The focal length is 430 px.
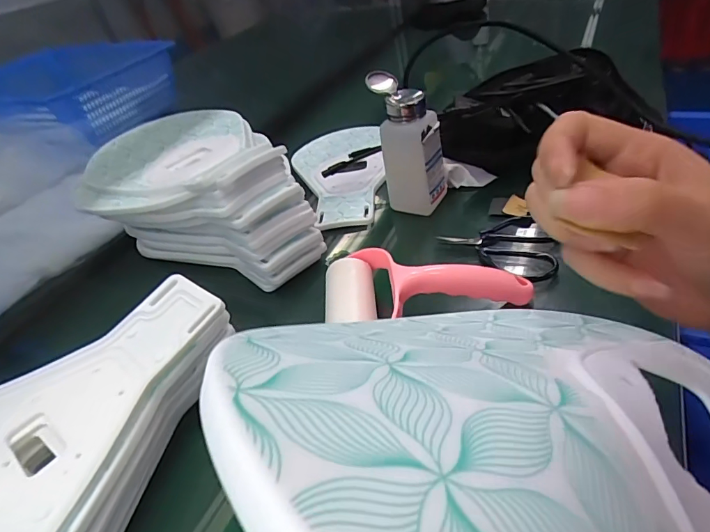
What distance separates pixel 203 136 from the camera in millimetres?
519

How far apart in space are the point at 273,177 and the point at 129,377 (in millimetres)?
193

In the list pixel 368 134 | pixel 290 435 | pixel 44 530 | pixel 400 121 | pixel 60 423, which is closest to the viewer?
pixel 290 435

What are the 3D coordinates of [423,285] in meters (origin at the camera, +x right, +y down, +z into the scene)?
(0.055, 0.015, 0.340)

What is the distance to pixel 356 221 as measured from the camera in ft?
1.648

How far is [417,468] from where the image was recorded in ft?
0.217

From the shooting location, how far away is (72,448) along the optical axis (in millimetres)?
293

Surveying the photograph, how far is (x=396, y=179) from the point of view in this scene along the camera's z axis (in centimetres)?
48.3

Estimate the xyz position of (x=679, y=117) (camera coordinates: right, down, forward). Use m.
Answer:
(0.518, -0.238, 0.640)

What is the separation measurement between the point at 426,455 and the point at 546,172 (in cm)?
13.4

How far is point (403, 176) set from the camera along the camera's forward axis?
1.556 ft

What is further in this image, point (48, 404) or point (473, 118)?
point (473, 118)

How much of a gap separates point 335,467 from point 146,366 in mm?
302

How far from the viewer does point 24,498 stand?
0.893 feet

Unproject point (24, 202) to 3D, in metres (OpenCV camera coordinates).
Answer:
(-0.501, -0.098, 0.719)

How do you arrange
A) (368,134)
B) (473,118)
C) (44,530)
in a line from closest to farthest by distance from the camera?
1. (44,530)
2. (473,118)
3. (368,134)

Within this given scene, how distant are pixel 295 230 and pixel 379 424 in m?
0.361

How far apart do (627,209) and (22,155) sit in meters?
0.819

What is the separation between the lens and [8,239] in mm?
647

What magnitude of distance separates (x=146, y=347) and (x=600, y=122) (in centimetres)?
32.7

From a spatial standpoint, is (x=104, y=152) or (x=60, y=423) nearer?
(x=60, y=423)

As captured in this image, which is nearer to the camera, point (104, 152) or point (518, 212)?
point (518, 212)

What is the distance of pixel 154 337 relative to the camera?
34.1 centimetres
